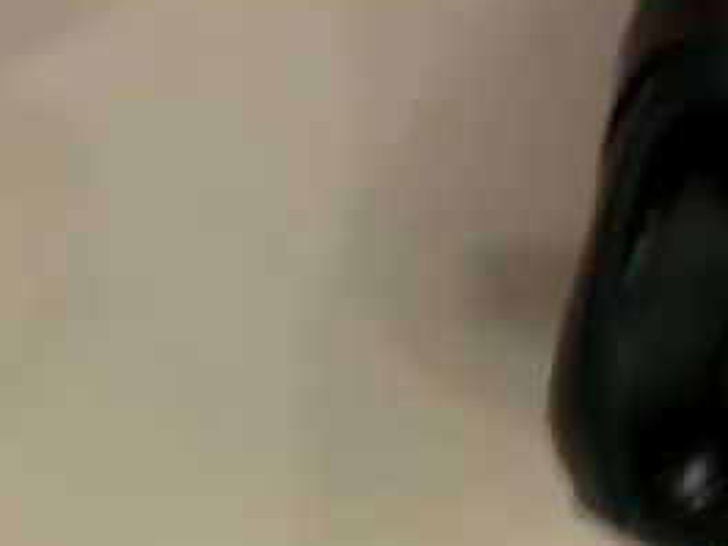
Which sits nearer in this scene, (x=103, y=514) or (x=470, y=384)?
(x=470, y=384)

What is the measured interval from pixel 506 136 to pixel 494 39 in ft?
0.099

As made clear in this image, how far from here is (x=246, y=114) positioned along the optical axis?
1.069 feet

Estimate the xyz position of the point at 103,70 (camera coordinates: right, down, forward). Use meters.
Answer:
(-0.089, -0.071, 0.334)

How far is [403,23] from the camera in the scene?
30.8 centimetres

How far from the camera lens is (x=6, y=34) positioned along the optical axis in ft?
1.110

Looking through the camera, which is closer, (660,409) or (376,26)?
(660,409)

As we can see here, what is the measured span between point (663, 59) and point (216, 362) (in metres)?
0.197

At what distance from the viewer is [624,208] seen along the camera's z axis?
220mm

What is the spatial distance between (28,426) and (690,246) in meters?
0.260

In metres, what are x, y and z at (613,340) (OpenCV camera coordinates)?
(0.059, 0.015, 0.231)

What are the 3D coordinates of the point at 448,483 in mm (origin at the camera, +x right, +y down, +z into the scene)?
(30, 72, 337)

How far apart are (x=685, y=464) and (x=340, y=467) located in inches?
5.60

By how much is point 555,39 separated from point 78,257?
0.183 meters

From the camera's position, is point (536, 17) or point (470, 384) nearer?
point (536, 17)

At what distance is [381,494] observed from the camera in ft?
1.128

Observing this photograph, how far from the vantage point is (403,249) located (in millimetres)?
324

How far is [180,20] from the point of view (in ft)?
1.062

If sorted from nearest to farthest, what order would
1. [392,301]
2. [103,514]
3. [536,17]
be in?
[536,17], [392,301], [103,514]

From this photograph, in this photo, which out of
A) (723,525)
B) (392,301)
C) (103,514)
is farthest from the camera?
(103,514)

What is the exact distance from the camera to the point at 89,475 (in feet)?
1.212

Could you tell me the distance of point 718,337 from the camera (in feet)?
0.761

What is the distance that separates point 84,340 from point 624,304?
20.9 cm
